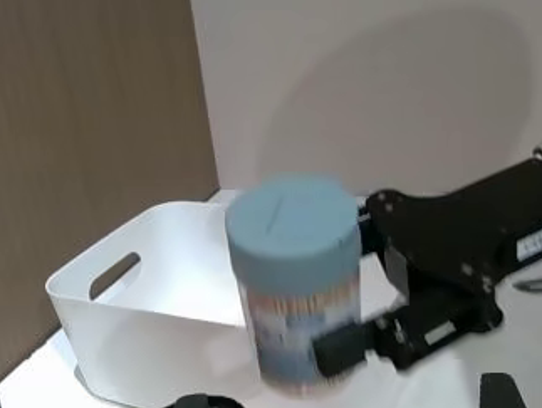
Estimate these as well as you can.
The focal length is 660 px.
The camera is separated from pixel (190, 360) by 20.6 inches.
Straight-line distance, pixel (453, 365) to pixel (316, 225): 15.3 inches.
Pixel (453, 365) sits 23.3 inches from the camera.
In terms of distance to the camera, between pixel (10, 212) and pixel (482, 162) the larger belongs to pixel (482, 162).
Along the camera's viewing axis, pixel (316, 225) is 10.2 inches out.
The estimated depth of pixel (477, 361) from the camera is 23.3 inches.
